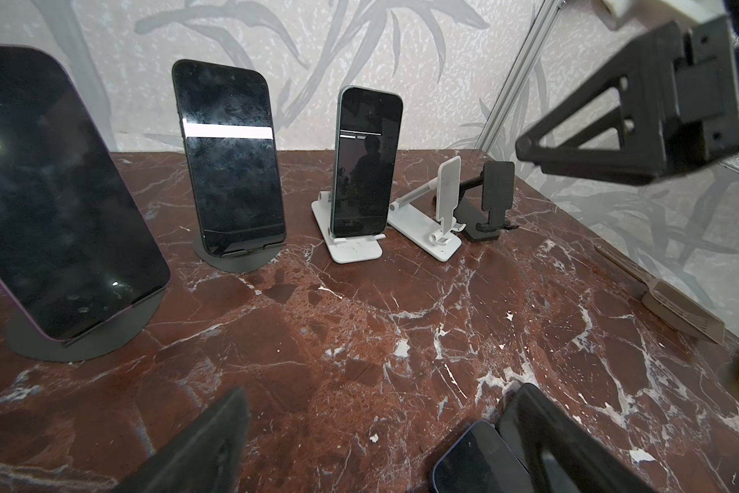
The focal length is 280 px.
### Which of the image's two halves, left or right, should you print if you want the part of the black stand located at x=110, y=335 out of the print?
right

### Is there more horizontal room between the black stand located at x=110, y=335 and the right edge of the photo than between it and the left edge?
yes

